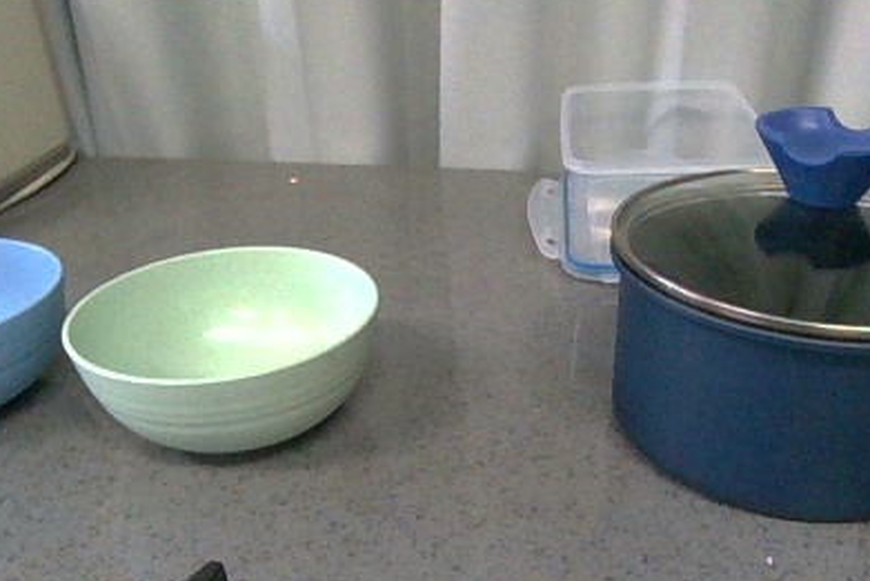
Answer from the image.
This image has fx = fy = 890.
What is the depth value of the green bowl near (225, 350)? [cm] 43.0
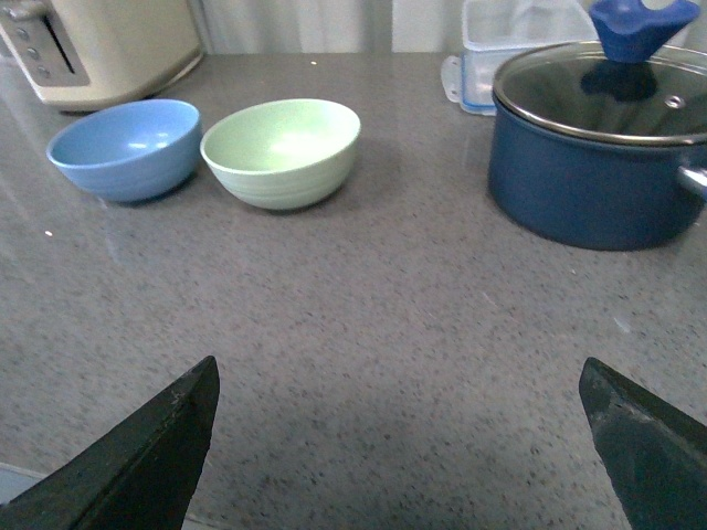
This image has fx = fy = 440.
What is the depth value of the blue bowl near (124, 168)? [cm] 35.0
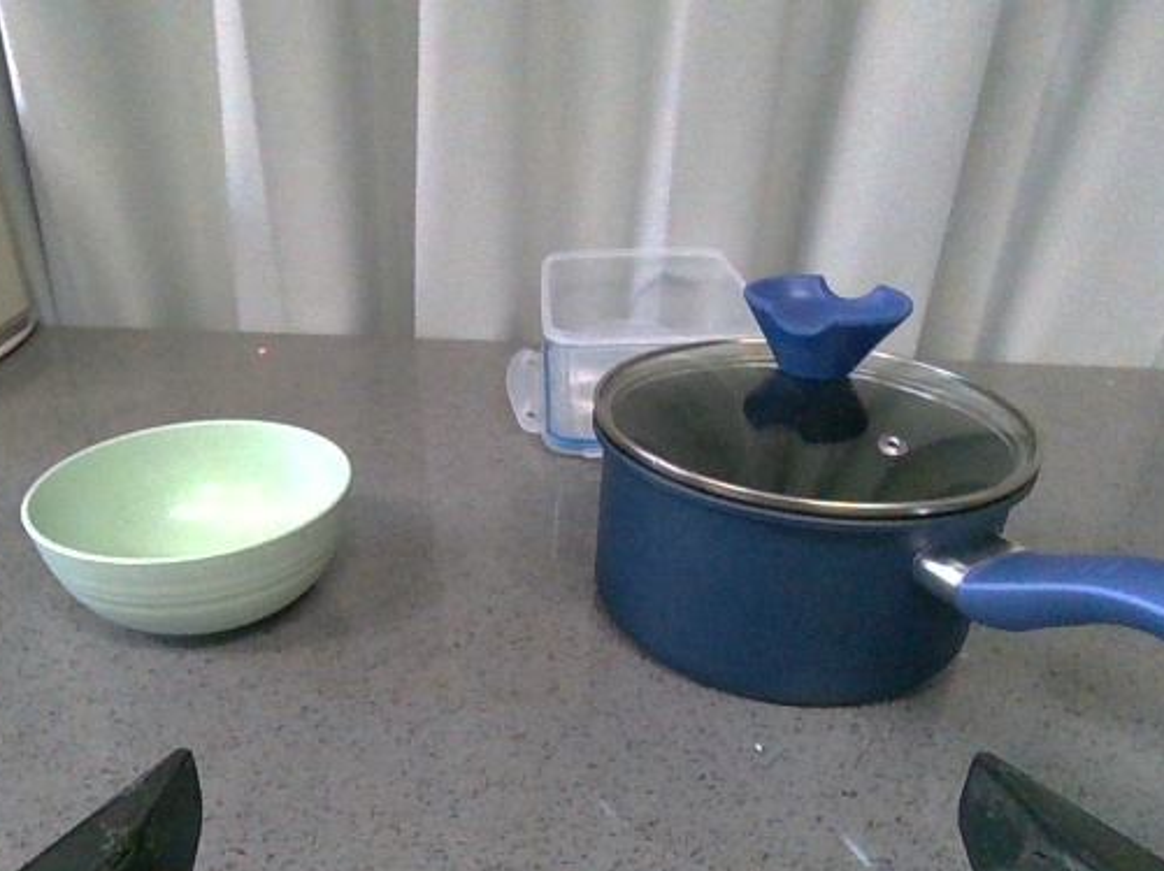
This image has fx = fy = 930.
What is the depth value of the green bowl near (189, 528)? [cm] 43.2
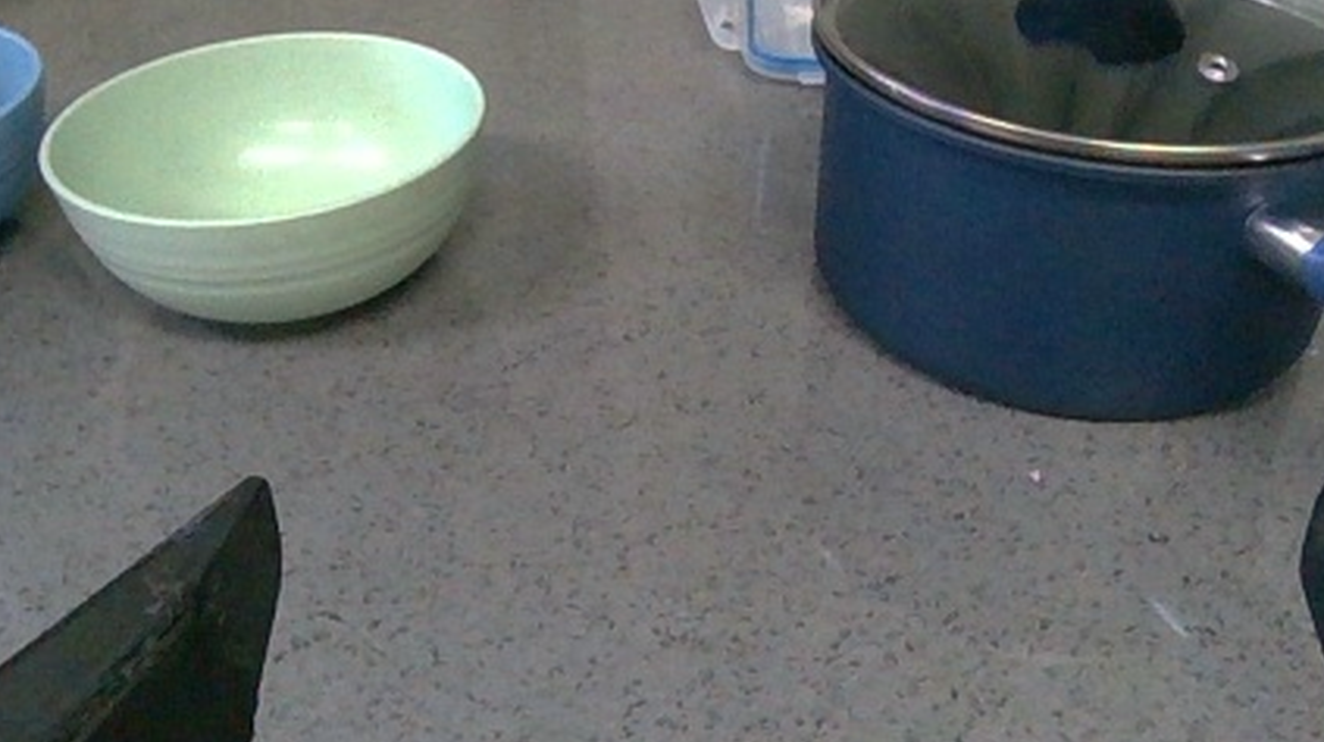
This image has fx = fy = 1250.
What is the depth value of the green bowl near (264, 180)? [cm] 43.1
